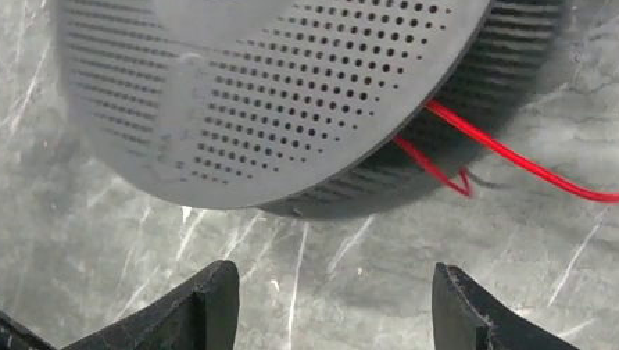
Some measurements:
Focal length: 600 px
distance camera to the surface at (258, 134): 20 centimetres
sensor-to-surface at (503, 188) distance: 21 centimetres
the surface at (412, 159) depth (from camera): 24 centimetres
